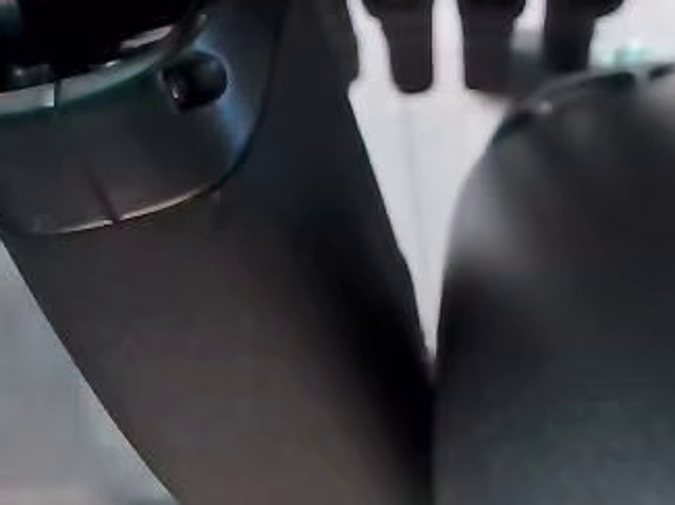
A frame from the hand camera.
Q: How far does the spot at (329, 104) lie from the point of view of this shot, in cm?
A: 6.4 cm.
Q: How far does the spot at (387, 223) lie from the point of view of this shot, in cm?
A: 7.7 cm.
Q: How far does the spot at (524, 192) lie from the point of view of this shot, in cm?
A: 7.8 cm.
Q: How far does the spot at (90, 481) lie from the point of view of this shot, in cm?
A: 65.7 cm.
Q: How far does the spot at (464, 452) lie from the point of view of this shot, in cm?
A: 6.5 cm.
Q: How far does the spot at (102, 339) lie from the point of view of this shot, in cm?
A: 6.6 cm.
